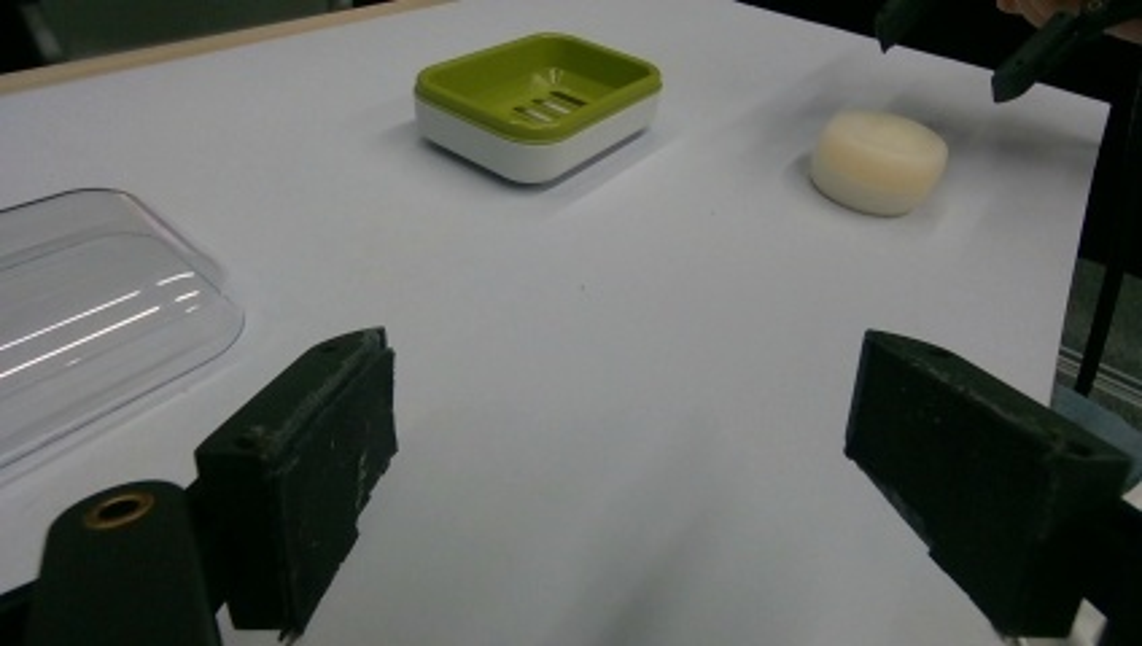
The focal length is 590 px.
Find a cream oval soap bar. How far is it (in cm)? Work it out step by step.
Pixel: (879, 162)
Edges: (816, 142), (937, 182)
Size in pixels = sqrt((937 - 816)^2 + (182 - 142)^2) = 127 px
Physical size ≈ 6.4 cm
Distance = focal length * physical size / size in pixels = 590 * 6.4 / 127 = 29.7 cm
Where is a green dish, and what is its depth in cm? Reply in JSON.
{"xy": [534, 87], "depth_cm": 36.6}
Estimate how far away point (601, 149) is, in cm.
32.0
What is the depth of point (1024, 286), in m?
0.285
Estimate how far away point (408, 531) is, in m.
0.163
